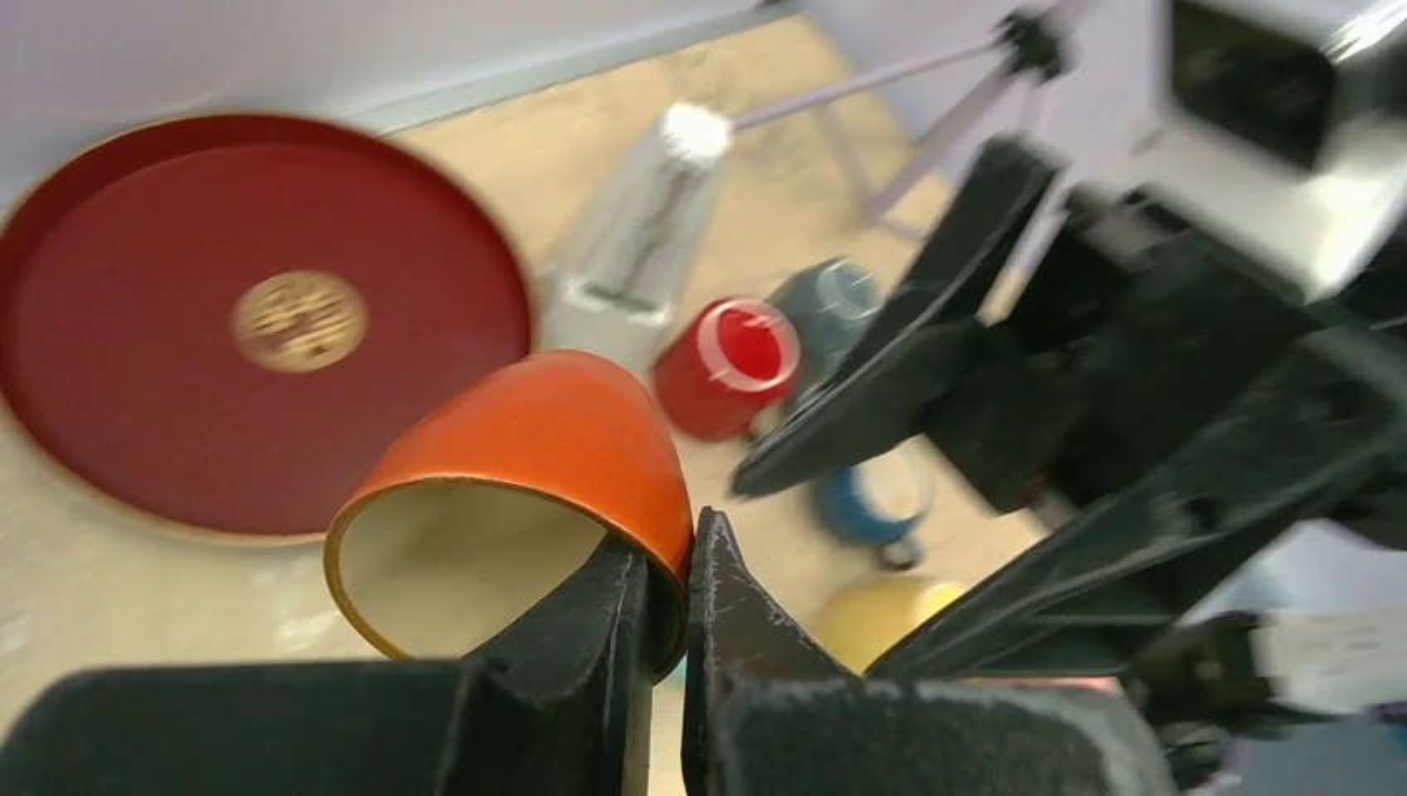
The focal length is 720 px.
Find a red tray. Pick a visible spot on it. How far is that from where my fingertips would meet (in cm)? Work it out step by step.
Where the fingertips would meet: at (676, 521), depth ≈ 14.8 cm
Red tray: at (266, 291), depth ≈ 46.2 cm
Forward = object depth - fingertip depth = 46.2 - 14.8 = 31.4 cm
Right of the fingertips ≈ -28.5 cm
Down from the fingertips ≈ -9.8 cm
Distance = √(forward² + right² + down²) = √(31.4² + (-28.5)² + (-9.8)²) = 43.5 cm
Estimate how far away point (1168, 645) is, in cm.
58.7
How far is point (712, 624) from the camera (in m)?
0.086
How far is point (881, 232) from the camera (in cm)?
73.7
